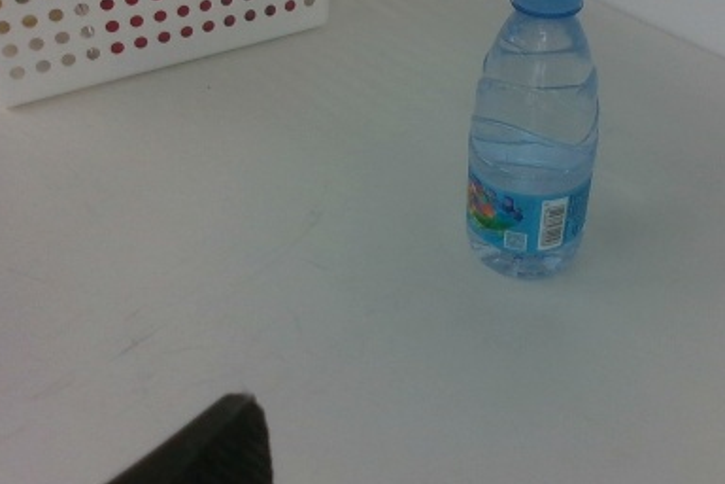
Operator: Should you shift left or right to be lined up with the bottle at (x=535, y=116)?
Robot: Right
Operator: Determine if the end effector, advanced 40cm along its pointing direction, would still be short of the bottle at (x=535, y=116).
Robot: No
Operator: Along the line the hand is pointing, how far ahead of the fingertips does the blue label at (x=527, y=224) lie? A rough figure will do.
Robot: ~29cm
